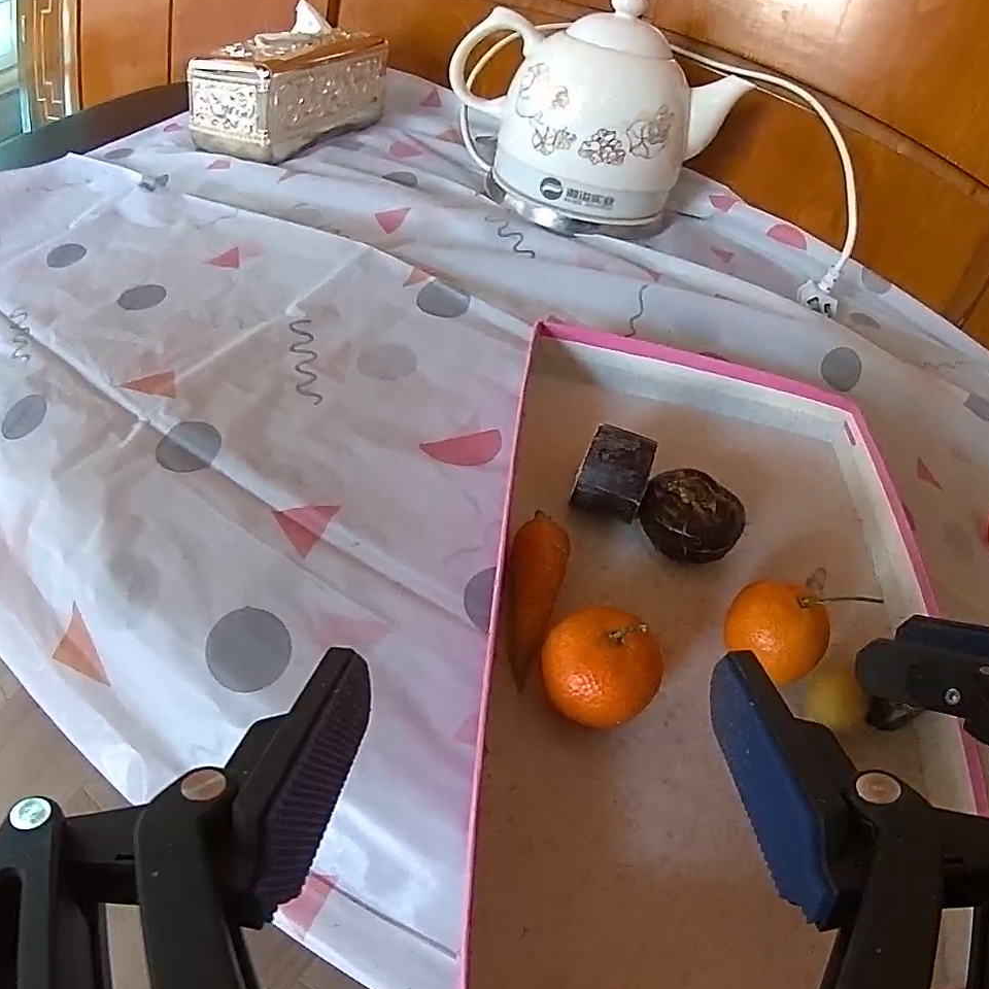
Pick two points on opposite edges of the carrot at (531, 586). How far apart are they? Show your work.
True span ≈ 5.7 cm
Edges: (513, 671), (547, 515)
Apparent span = sqrt((547 - 513)^2 + (671 - 515)^2) = 160 px
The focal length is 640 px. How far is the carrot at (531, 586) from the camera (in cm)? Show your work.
Depth = focal length * true span / apparent span = 640 * 5.7 / 160 = 22.8 cm
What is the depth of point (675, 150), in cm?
42.9
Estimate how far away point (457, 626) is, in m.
0.22
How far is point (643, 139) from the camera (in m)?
0.41
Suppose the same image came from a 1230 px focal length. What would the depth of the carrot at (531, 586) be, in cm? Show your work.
Depth = focal length * true span / apparent span = 1230 * 5.7 / 160 = 43.8 cm
